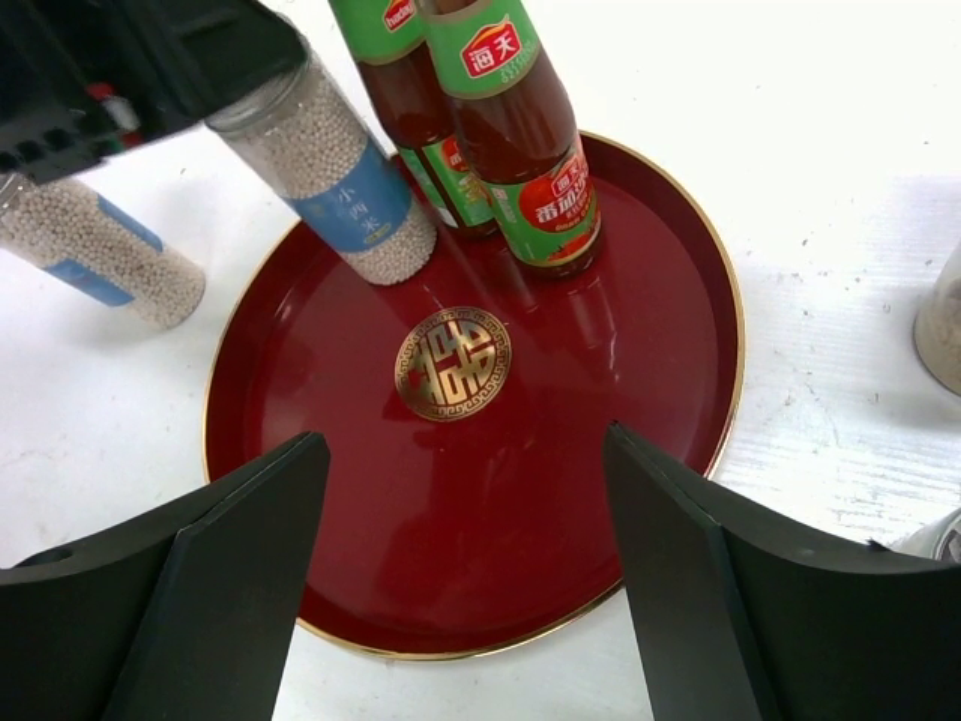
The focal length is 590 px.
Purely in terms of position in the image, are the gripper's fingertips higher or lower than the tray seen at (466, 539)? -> The gripper's fingertips are higher in the image.
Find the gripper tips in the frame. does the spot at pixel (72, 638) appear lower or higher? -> The spot at pixel (72, 638) is lower in the frame.
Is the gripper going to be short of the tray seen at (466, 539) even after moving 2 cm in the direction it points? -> yep
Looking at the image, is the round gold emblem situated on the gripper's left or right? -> Looks like left.
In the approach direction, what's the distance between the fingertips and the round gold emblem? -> Around 13.2 cm to go.
